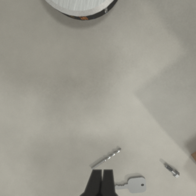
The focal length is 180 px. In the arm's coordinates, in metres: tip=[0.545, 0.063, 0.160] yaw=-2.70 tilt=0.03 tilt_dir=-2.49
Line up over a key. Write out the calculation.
Key: at (134, 185)
Spot straight below the gripper: (108, 114)
Gap right in the image: about 0.034 m
Gap up in the image: about -0.102 m
Image right, in the arm's axes = (cos(yaw), sin(yaw)) = (cos(-2.70), sin(-2.70)) = (-0.904, -0.427)
Image up, in the arm's axes = (-sin(yaw), cos(yaw)) = (0.427, -0.904)
Move = gap right * image right + gap up * image up = 0.034 * (-0.904, -0.427) + (-0.102) * (0.427, -0.904) = (-0.074, 0.078) m
Goal = tip + move = (0.545, 0.063) + (-0.074, 0.078) = (0.471, 0.141) m
Length of the move = sqrt((-0.074)^2 + 0.078^2) = 0.108 m
Lined up to begin with (within 0.02 m)? 0.108 >= 0.02, so no
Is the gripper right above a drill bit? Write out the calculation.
Drill bit: at (105, 160)
Spot straight below the gripper: (108, 114)
Gap right in the image: about -0.006 m
Gap up in the image: about -0.064 m
Image right, in the arm's axes = (cos(yaw), sin(yaw)) = (cos(-2.70), sin(-2.70)) = (-0.904, -0.427)
Image up, in the arm's axes = (-sin(yaw), cos(yaw)) = (0.427, -0.904)
Move = gap right * image right + gap up * image up = -0.006 * (-0.904, -0.427) + (-0.064) * (0.427, -0.904) = (-0.022, 0.060) m
Goal = tip + move = (0.545, 0.063) + (-0.022, 0.060) = (0.523, 0.123) m
Length of the move = sqrt((-0.022)^2 + 0.060^2) = 0.064 m
Lined up (within 0.02 m)? 0.064 >= 0.02, so no
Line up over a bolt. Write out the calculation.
Bolt: at (172, 171)
Spot straight below the gripper: (108, 114)
Gap right in the image: about 0.084 m
Gap up in the image: about -0.079 m
Image right, in the arm's axes = (cos(yaw), sin(yaw)) = (cos(-2.70), sin(-2.70)) = (-0.904, -0.427)
Image up, in the arm's axes = (-sin(yaw), cos(yaw)) = (0.427, -0.904)
Move = gap right * image right + gap up * image up = 0.084 * (-0.904, -0.427) + (-0.079) * (0.427, -0.904) = (-0.110, 0.036) m
Goal = tip + move = (0.545, 0.063) + (-0.110, 0.036) = (0.435, 0.099) m
Length of the move = sqrt((-0.110)^2 + 0.036^2) = 0.116 m
Lined up to begin with (within 0.02 m)? 0.116 >= 0.02, so no
